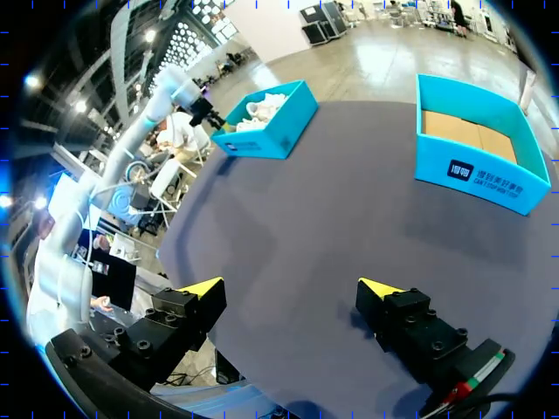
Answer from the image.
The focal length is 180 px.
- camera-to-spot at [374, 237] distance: 0.36 metres
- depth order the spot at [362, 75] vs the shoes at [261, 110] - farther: the spot at [362, 75]
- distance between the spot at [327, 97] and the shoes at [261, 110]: 1.91 metres
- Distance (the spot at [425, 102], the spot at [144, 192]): 2.96 metres
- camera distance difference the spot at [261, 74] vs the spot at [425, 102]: 3.58 metres
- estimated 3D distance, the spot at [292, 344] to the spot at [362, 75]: 3.11 metres
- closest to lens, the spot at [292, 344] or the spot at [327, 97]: the spot at [292, 344]
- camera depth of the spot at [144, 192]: 1.96 metres
